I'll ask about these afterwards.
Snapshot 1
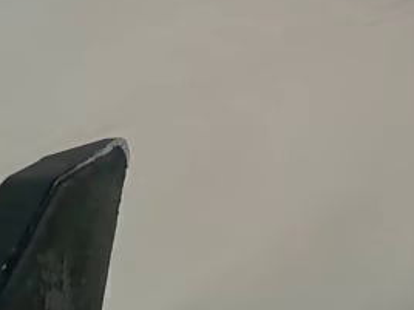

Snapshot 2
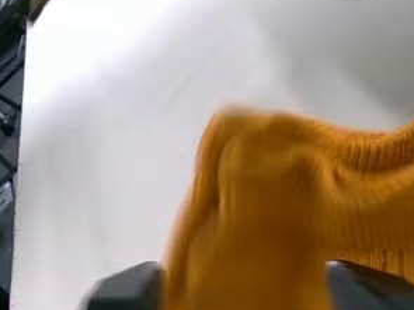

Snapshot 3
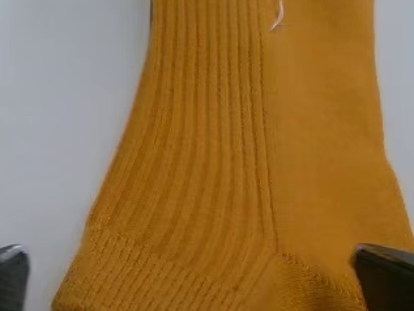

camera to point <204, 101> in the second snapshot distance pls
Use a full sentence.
The distance from the camera to point <204, 101> in the second snapshot is 25.3 cm.
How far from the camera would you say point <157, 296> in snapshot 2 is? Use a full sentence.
From where the picture was taken, point <157, 296> in snapshot 2 is about 8.4 cm away.
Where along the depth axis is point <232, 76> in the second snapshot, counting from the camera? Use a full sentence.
Along the camera's viewing axis, point <232, 76> in the second snapshot is 25.1 cm out.
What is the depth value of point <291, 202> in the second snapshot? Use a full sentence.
The camera sees point <291, 202> in the second snapshot at a depth of 12.5 cm.
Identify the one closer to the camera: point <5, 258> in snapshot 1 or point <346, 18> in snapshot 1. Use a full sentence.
Of point <5, 258> in snapshot 1 and point <346, 18> in snapshot 1, the one in front from the camera's view is point <5, 258> in snapshot 1.
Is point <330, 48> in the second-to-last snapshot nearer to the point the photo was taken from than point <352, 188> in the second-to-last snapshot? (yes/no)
no
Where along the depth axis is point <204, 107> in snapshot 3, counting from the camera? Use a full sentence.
Point <204, 107> in snapshot 3 sits 12.7 cm from the camera.
